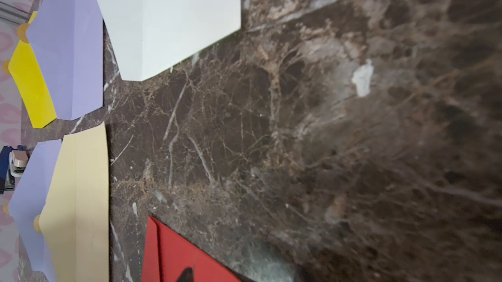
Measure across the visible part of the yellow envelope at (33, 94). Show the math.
Physical size ≈ 15.5 cm
Endpoints: (16, 48), (45, 125)
Size in the image = √((45 - 16)² + (125 - 48)²) = 82 px
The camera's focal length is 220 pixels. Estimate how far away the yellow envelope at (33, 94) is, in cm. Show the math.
Distance = focal length × physical size / size in the image = 220 × 15.5 / 82 = 41.6 cm
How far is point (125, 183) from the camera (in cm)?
20.5
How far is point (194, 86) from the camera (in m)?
0.146
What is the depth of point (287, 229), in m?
0.103
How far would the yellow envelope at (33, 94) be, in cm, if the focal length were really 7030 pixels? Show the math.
Distance = focal length × physical size / size in the image = 7030 × 15.5 / 82 = 1328.8 cm
